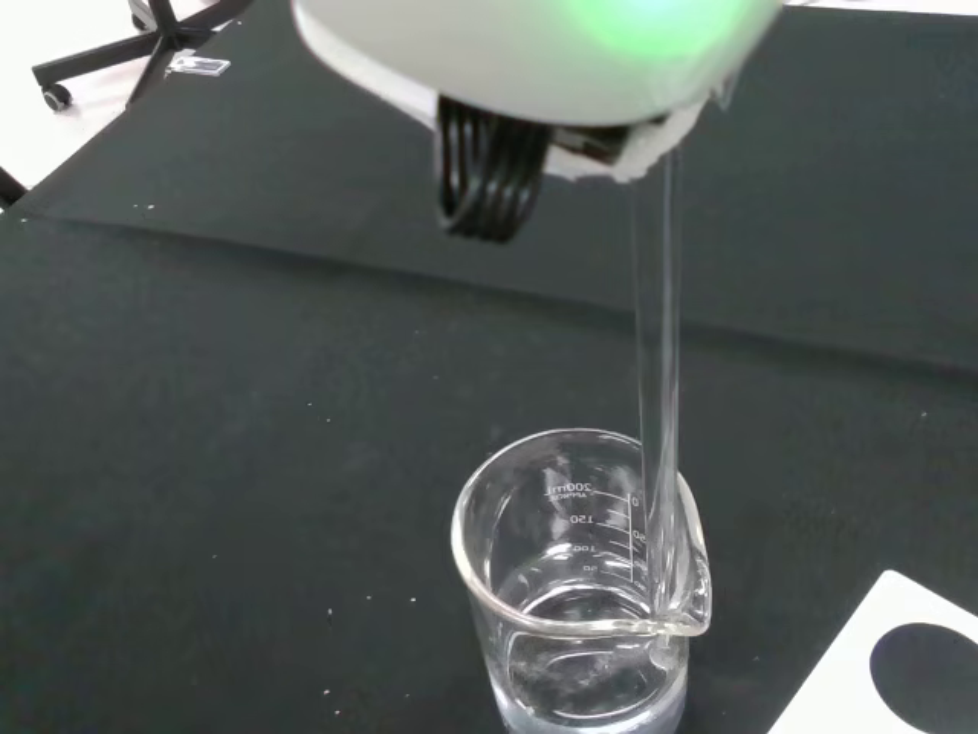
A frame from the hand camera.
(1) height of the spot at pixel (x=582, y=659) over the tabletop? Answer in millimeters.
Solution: 74 millimeters
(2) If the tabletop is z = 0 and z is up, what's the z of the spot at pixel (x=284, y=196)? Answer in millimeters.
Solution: 0 millimeters
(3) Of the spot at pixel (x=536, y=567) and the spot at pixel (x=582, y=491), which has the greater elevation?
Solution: the spot at pixel (x=582, y=491)
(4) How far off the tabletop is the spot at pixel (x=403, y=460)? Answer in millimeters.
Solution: 0 millimeters
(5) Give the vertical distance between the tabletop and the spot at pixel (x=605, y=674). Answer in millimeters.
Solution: 64 millimeters
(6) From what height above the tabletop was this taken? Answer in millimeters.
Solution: 305 millimeters
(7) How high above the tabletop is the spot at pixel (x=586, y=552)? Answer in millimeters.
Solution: 41 millimeters
